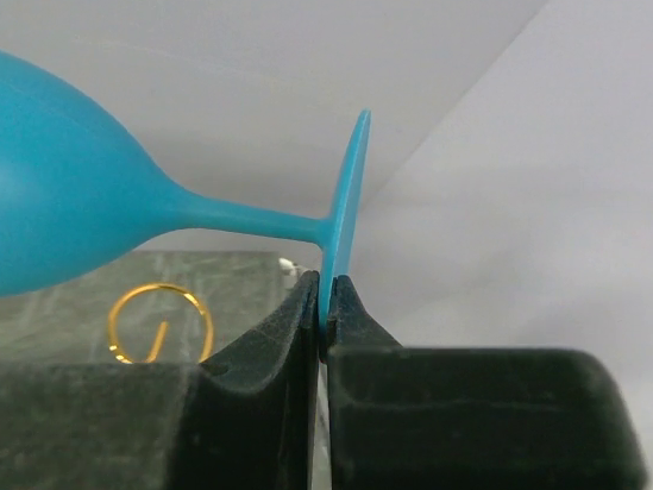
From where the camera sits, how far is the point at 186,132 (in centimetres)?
43.0

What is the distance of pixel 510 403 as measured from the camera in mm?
32

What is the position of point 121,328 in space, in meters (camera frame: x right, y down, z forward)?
(-0.226, 0.093, 0.530)

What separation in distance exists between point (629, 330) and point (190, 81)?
0.379 meters

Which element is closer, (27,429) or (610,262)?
(27,429)

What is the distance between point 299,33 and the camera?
14.11 inches

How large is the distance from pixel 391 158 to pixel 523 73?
0.167 metres

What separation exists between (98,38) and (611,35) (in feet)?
1.210

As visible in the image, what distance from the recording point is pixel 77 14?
0.309 metres

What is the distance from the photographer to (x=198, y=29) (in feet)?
1.109

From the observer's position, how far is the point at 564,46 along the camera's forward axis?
13.95 inches

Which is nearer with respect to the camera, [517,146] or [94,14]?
[94,14]

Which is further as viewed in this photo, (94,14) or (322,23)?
(322,23)

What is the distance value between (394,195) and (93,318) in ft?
1.183

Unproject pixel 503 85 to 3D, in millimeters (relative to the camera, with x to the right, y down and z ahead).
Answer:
(158, -143, 405)

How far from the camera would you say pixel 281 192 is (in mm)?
536

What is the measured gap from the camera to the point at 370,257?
576 millimetres

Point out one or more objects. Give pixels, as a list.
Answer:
- wine glass (64, 212)
